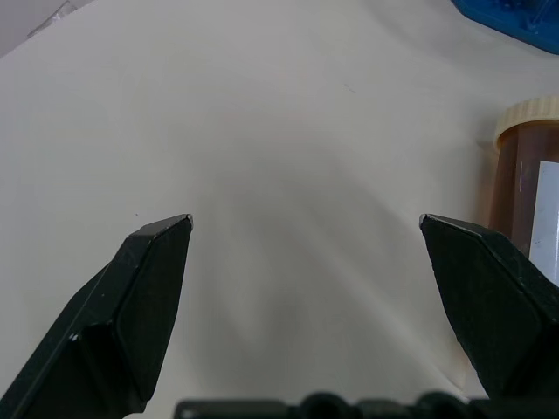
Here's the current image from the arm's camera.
Pixel (x=307, y=300) or pixel (x=221, y=202), which one's closer? -> pixel (x=307, y=300)
Tell me how far into the scene pixel (x=299, y=165) sits, measured from the camera. I need it in cm. Number only. -> 16.7
For this image, determine the depth of pixel (x=512, y=278). I need it in cm. Number only. -> 6.5
how about pixel (x=347, y=262), is it farther than 10 cm from the camera
(yes/no) -> yes
Not the pixel distance, the real one: how far is pixel (x=512, y=278) from pixel (x=338, y=403) in cm? Number only. -> 4.0
Tell me how far into the scene pixel (x=115, y=388) sits, measured from the camera. I need it in cm. Number only. -> 6.4
How far does the camera sit from pixel (x=338, y=403) in cm? Number only. -> 5.6
